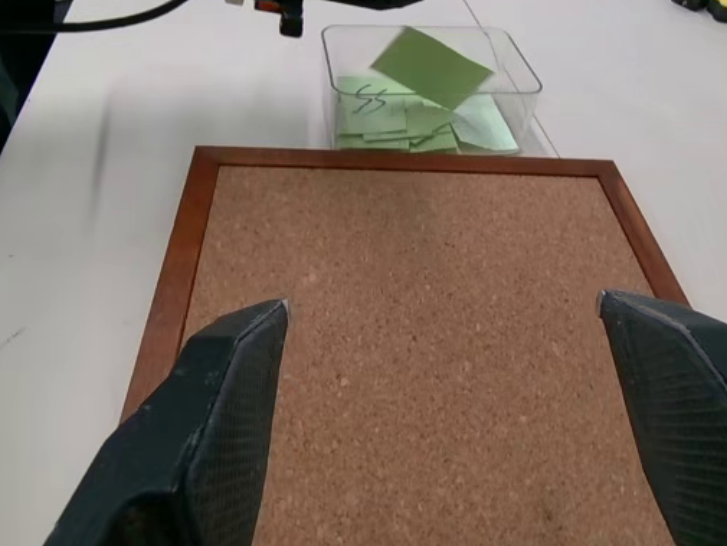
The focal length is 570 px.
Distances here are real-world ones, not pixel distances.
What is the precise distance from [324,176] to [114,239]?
0.132 m

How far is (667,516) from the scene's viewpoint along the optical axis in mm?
79

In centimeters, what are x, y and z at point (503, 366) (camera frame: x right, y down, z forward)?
(6.9, 4.6, 27.8)

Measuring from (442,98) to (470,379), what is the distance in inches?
8.20

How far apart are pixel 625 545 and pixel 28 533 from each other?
24.0cm

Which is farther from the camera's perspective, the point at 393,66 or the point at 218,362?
the point at 393,66

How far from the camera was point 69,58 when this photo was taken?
47.1 cm

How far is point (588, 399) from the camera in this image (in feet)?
0.882

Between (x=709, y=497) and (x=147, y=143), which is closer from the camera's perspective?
(x=709, y=497)

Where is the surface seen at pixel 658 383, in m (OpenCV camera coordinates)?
(0.043, 0.016, 0.081)

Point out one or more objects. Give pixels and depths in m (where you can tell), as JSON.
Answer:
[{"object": "green note", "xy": [431, 65], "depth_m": 0.413}, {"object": "scribbled slip", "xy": [372, 94]}]

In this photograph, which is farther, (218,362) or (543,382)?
(543,382)

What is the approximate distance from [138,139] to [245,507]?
0.378 meters

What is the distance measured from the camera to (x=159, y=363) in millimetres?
270

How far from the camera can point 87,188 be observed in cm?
36.9

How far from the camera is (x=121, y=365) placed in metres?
0.285

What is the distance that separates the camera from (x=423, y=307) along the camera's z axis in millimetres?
299

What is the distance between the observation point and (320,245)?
0.324 metres
